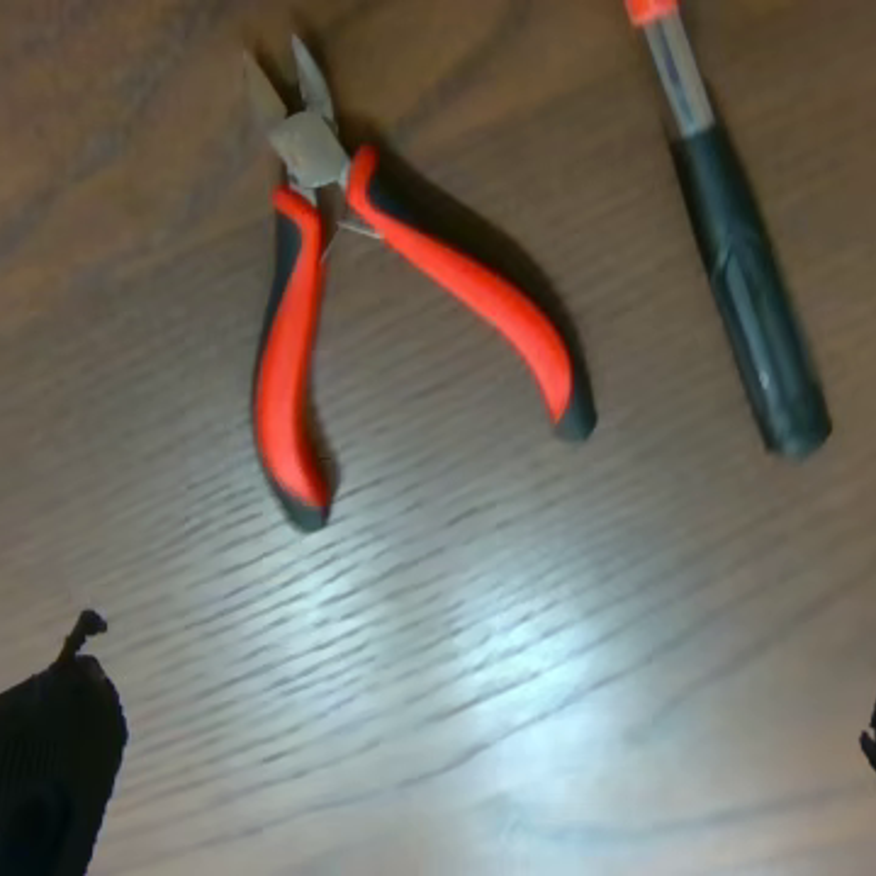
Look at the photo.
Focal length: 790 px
TCP correction for the pliers at 305,135: 3.9 centimetres to the left; 6.0 centimetres up
tool-frame planar fingertip move to the screwdriver at 779,378: 6.8 centimetres to the right; 0.6 centimetres up
fingertip plane to the screwdriver at 779,378: 10.3 centimetres
forward TCP travel left to the pliers at 305,135: 10.2 centimetres
